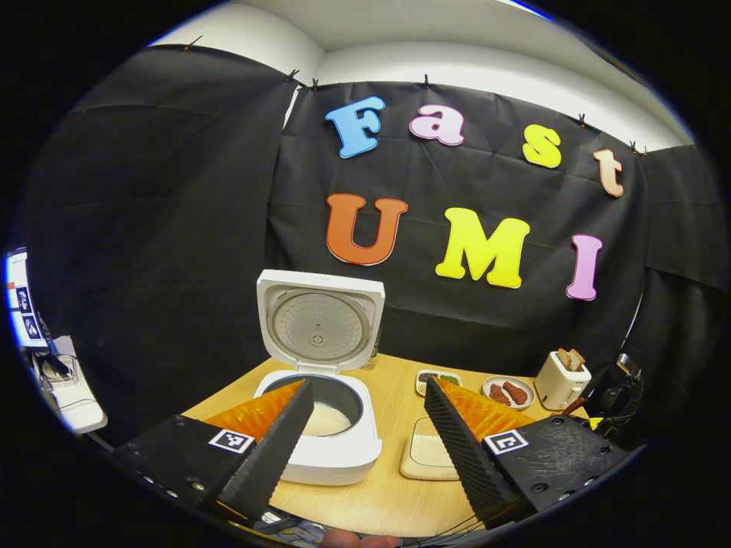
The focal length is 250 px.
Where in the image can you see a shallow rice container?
[429,453]

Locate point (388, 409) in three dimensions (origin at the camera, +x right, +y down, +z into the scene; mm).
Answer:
(54, 392, 526)

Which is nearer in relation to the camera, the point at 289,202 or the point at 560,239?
the point at 560,239

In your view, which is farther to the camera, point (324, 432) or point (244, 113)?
point (244, 113)

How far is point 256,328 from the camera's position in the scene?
3.061 ft

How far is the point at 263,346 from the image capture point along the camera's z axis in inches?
38.08

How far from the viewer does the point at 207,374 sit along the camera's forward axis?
726 mm

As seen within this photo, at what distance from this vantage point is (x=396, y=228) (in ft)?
2.85

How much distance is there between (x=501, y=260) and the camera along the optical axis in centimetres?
78.5

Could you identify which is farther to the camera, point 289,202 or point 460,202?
point 289,202

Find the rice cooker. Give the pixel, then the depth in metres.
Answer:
(323, 426), 0.391 metres

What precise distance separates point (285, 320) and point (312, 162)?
31.04 inches

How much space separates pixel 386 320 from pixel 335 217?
1.609 ft

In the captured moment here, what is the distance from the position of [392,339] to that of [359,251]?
1.326ft

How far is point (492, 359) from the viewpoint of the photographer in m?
0.81

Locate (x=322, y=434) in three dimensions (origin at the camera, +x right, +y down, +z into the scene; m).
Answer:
(-0.088, 0.349, 0.367)

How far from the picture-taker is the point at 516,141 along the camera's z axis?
2.239ft

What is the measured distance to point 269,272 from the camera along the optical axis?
40.0 centimetres

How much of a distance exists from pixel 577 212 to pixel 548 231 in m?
0.17
